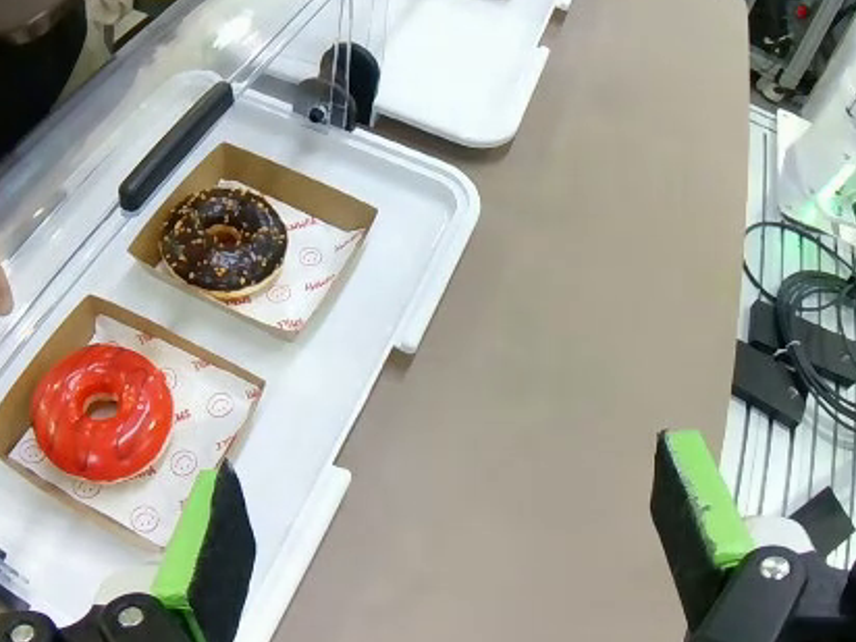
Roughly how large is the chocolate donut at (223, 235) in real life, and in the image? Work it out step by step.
True size ≈ 8.9 cm
Edge pixels: (171, 213), (279, 267)
Apparent size = √((279 - 171)² + (267 - 213)²) = 121 px
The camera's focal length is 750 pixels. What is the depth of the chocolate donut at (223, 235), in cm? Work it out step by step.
Depth = focal length · true size / apparent size = 750 · 8.9 / 121 = 55.2 cm
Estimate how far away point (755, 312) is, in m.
0.78
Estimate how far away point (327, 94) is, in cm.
60.5
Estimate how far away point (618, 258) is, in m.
0.62
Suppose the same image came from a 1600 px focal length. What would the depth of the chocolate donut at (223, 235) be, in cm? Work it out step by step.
Depth = focal length · true size / apparent size = 1600 · 8.9 / 121 = 117.7 cm
